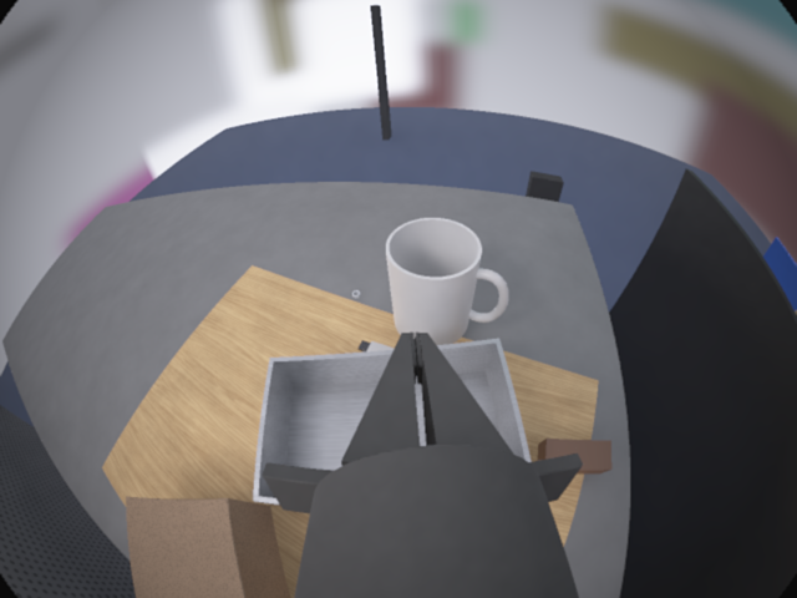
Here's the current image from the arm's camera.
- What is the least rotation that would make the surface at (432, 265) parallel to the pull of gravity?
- Approx. 0 degrees
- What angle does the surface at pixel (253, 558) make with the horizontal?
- Approx. 90 degrees
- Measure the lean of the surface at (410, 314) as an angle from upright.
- Approx. 0 degrees
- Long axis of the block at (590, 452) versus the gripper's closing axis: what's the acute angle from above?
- Approx. 13 degrees
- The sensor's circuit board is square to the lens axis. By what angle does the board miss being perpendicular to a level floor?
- Approx. 50 degrees
